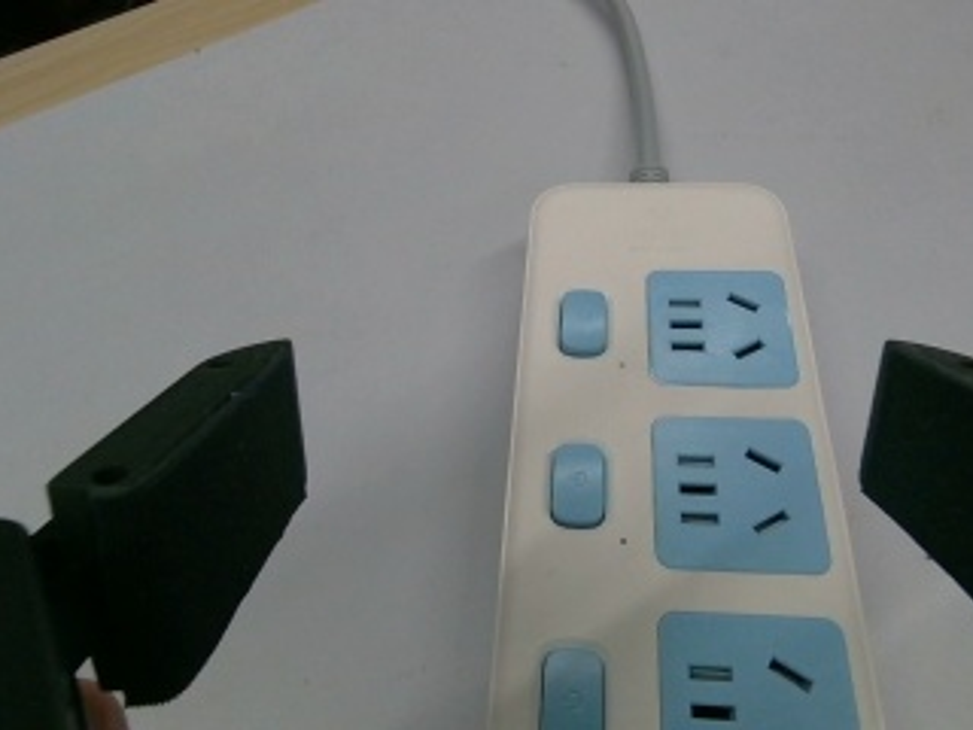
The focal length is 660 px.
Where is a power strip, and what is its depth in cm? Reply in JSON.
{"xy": [679, 609], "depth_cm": 12.7}
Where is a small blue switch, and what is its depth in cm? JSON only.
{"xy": [582, 317], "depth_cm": 16.2}
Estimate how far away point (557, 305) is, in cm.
16.7
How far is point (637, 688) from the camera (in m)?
0.120
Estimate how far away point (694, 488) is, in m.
0.139
